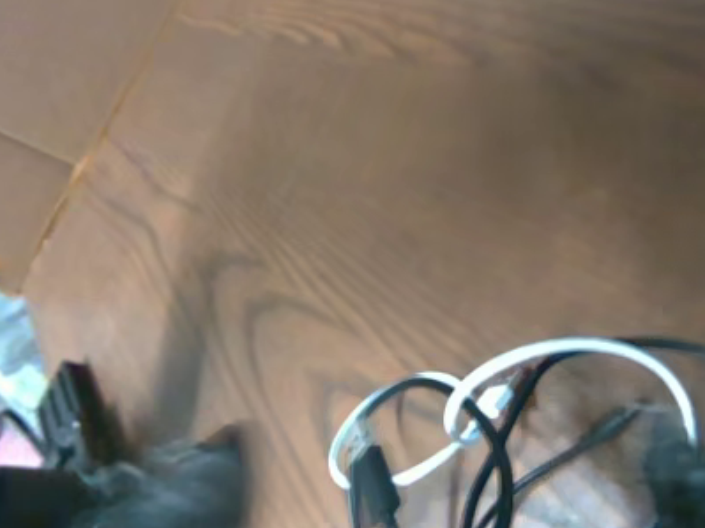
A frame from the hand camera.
What is the depth value of the spot at (543, 452) (cm)? 22.7
Distance of the spot at (617, 138) from the lens (cm)? 25.2
So which is further, the spot at (117, 375) or the spot at (649, 90)? spot at (117, 375)
How far does the camera sit from the spot at (440, 294) (cm)? 30.0
Please verify whether the lens is less than 60 cm from the spot at (522, 43). Yes.
Is the spot at (430, 484) nearer than 10 cm to the camera or not? No.
